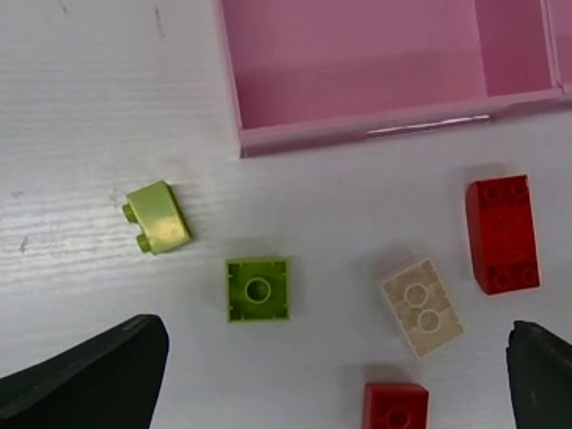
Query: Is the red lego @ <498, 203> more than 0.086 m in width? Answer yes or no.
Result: No.
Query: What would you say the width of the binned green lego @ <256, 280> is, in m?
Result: 0.031 m.
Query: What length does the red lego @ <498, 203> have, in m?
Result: 0.061 m.
